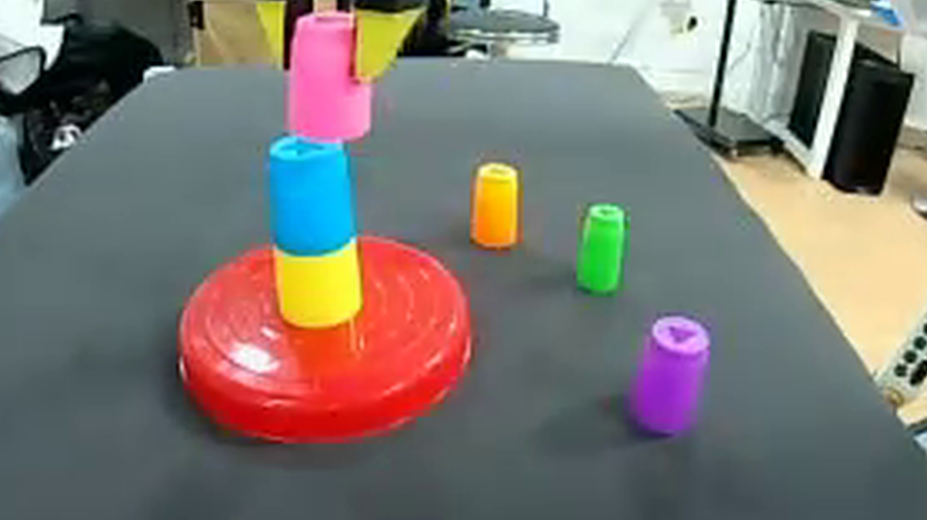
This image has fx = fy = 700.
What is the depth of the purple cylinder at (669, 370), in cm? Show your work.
Actual span ≈ 6.3 cm
Endpoints: (655, 435), (682, 318)
Apparent span = √((682 − 655)² + (435 − 318)²) = 120 px
Distance = focal length × actual span ÷ apparent span = 700 × 6.3 ÷ 120 = 36.8 cm
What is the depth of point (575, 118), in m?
0.744
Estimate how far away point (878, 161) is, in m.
1.982
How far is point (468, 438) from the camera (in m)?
0.353
